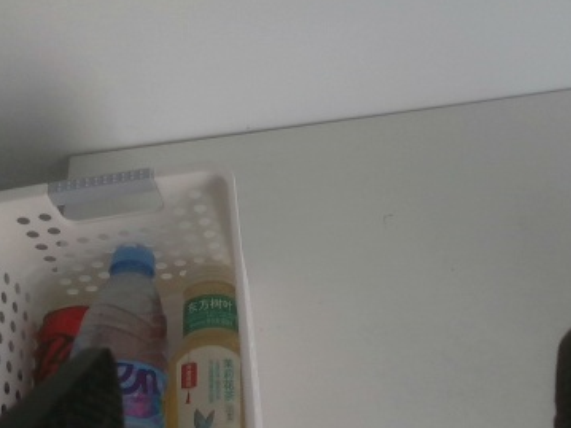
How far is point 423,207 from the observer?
2.054 feet

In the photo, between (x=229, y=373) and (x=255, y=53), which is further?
(x=255, y=53)

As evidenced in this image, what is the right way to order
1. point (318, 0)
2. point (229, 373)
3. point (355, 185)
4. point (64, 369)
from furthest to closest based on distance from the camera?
point (355, 185)
point (318, 0)
point (229, 373)
point (64, 369)

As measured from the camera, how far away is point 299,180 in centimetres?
66.2

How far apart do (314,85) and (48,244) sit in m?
0.263

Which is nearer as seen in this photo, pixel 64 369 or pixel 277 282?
pixel 64 369

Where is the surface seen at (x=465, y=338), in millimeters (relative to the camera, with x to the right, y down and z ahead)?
(138, 96, 550)

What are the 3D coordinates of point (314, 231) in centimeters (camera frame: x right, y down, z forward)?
(2.5, 1.5, 62.8)

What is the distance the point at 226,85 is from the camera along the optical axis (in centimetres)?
63.3

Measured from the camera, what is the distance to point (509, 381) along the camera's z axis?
1.725ft

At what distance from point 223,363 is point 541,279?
0.866 ft

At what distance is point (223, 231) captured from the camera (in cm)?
53.9

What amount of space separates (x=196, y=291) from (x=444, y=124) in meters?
0.293

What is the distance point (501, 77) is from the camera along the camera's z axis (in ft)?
2.145

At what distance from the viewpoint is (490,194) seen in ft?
2.045

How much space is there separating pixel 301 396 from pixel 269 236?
150 mm

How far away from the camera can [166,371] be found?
0.497 m

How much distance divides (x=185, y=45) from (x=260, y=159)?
0.140 m

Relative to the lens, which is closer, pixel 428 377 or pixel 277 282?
pixel 428 377

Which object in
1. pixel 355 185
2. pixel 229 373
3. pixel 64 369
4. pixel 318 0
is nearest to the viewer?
pixel 64 369

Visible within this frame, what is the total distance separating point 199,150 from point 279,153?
7.8 centimetres

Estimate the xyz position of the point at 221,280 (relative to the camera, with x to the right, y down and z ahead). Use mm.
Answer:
(-48, 51, 549)

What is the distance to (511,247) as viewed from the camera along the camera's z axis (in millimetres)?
591
